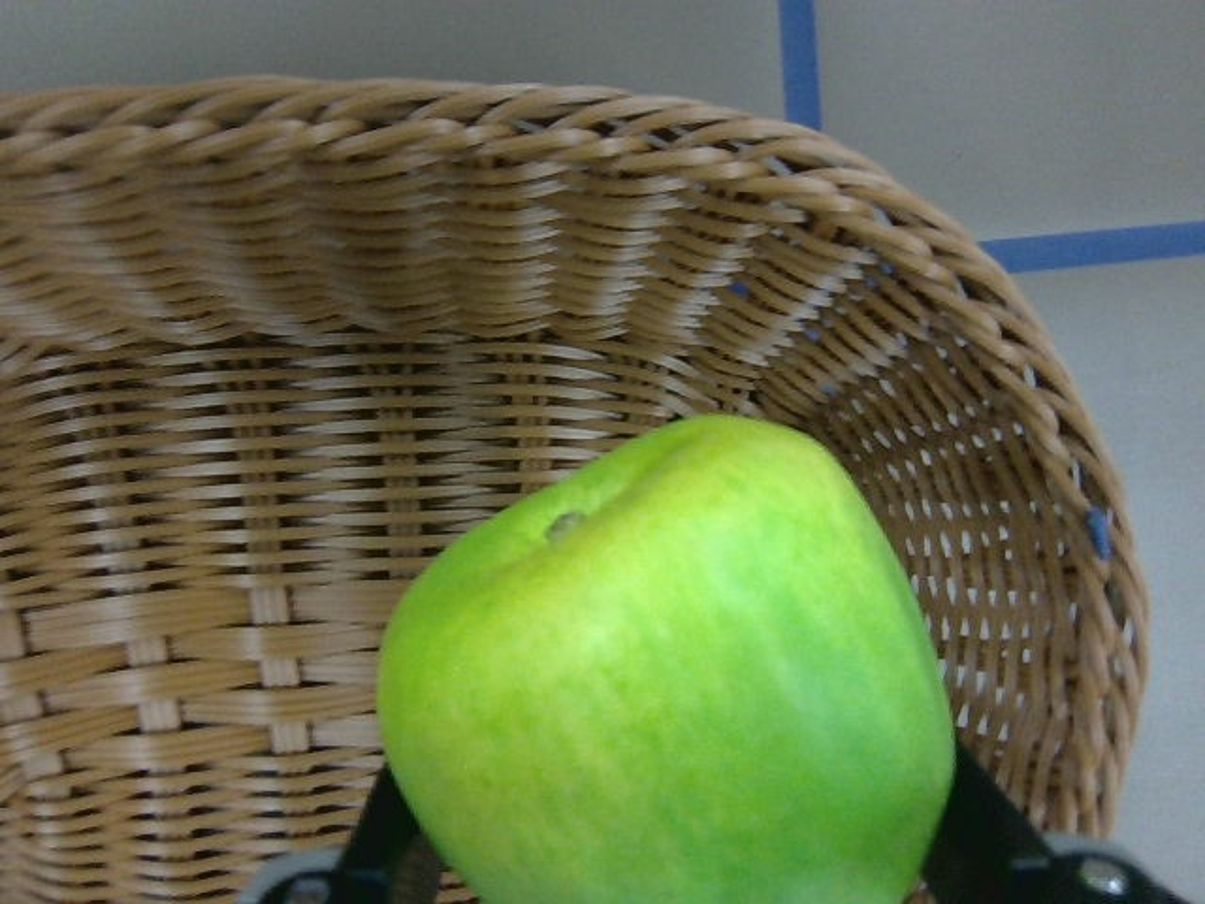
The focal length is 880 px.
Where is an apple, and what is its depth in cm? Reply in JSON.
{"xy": [659, 688], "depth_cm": 11.6}
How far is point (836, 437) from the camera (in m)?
0.233
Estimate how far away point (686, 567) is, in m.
0.119
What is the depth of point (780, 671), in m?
0.119
